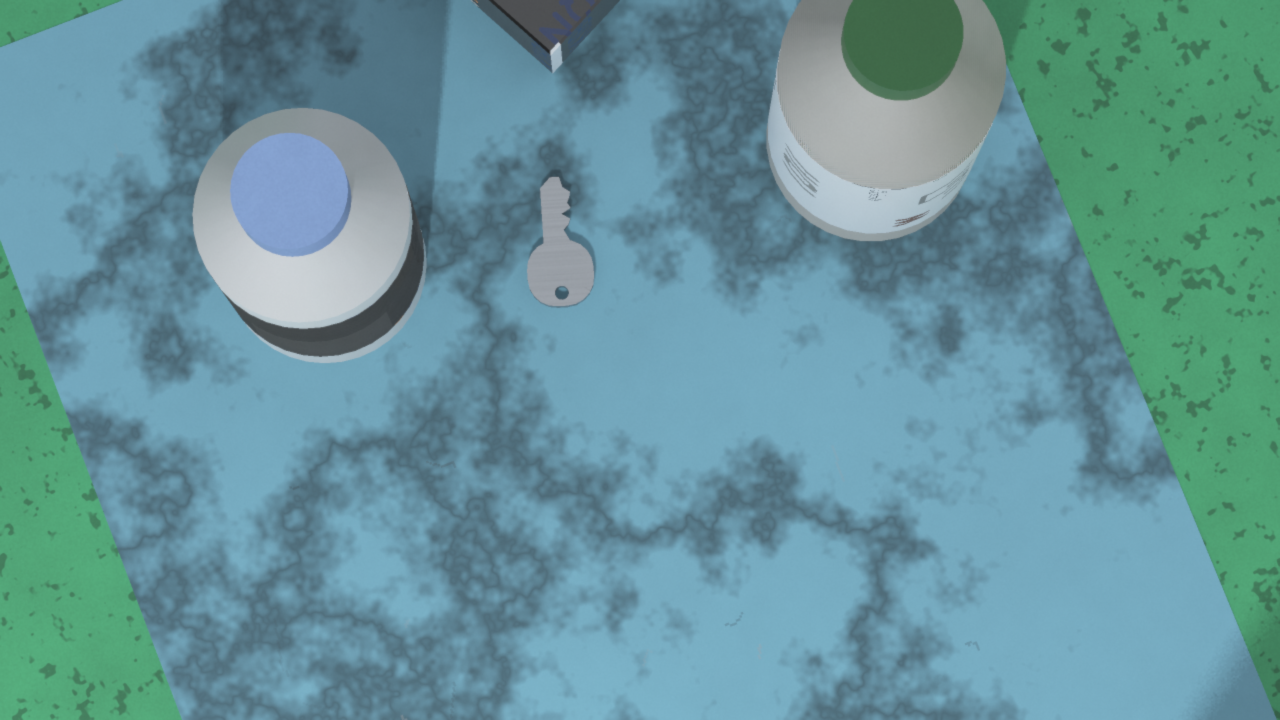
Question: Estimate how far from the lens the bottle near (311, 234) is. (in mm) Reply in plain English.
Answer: In this image, the depth of the bottle near (311, 234) is roughly 1034mm.

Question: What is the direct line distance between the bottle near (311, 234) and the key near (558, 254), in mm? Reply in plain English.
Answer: The straight-line distance between the bottle near (311, 234) and the key near (558, 254) is 135mm.

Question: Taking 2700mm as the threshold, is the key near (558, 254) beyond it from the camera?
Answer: Nope.

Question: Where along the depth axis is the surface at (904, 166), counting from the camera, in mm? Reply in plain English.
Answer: The surface at (904, 166) sits 1052mm from the camera.

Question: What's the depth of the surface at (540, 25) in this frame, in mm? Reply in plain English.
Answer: The surface at (540, 25) lies at roughly 1138mm from the camera.

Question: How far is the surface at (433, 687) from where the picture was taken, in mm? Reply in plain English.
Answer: In this image, the depth of the surface at (433, 687) is roughly 1142mm.

